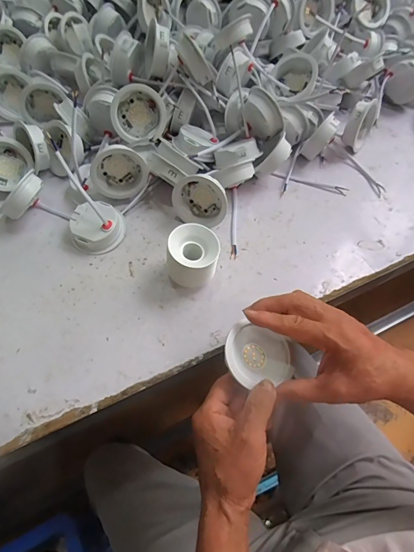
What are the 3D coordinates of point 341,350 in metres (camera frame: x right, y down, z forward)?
(0.112, 0.062, 0.290)

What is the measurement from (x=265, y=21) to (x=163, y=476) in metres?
0.723

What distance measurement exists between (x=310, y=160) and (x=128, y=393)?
412 millimetres

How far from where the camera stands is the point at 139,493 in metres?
0.489

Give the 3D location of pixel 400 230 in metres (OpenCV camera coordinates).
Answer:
(0.256, -0.061, 0.467)

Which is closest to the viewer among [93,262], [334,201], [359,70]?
[93,262]

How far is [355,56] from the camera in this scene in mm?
557

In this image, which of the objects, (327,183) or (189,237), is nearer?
(189,237)

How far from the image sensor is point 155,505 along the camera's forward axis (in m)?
0.470

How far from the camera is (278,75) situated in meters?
0.534

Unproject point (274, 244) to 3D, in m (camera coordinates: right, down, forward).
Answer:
(0.087, -0.041, 0.452)

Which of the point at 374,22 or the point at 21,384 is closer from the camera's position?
the point at 21,384

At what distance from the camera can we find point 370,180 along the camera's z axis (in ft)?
1.674

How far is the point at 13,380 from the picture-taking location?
35.8 cm

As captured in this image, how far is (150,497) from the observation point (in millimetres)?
483

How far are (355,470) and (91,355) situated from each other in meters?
0.356

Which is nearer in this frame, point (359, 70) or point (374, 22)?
point (359, 70)

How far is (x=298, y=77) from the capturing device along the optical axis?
0.522 meters

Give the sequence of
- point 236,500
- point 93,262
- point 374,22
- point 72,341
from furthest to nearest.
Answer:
1. point 374,22
2. point 93,262
3. point 72,341
4. point 236,500

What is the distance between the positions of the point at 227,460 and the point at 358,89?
1.934 ft

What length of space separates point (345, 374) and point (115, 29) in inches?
26.43

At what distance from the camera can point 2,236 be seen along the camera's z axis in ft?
1.473

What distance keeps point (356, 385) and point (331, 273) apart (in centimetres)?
16.7
